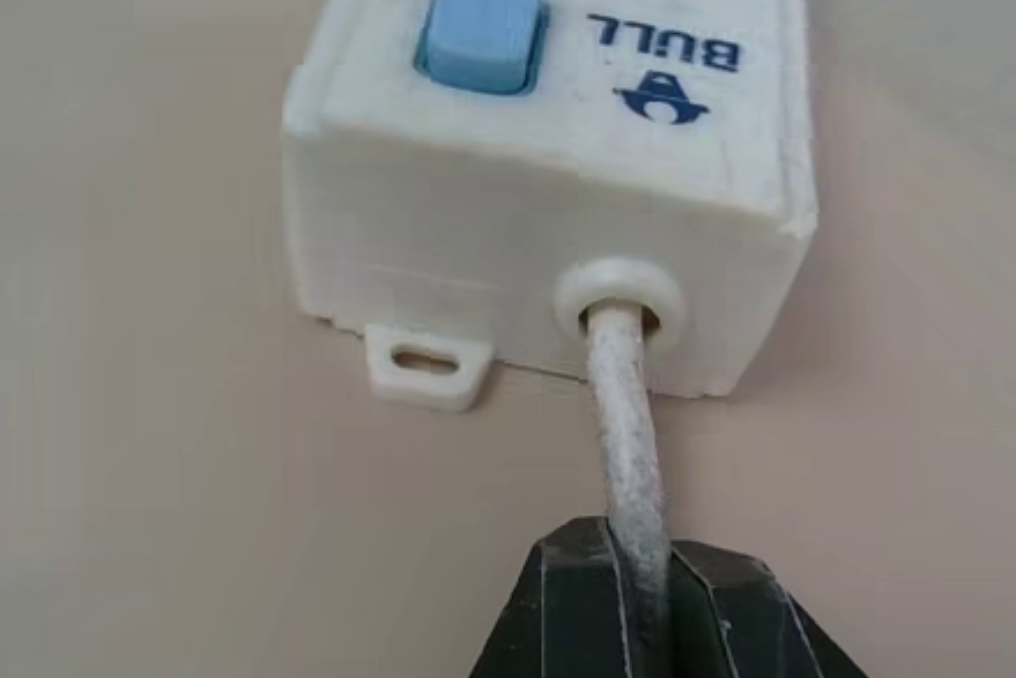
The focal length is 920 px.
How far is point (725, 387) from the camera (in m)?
0.133
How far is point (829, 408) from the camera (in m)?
0.142
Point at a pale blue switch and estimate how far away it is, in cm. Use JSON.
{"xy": [482, 31], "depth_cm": 10.6}
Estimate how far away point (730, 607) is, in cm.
7.6
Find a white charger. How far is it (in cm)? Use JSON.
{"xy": [549, 112], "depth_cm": 10.9}
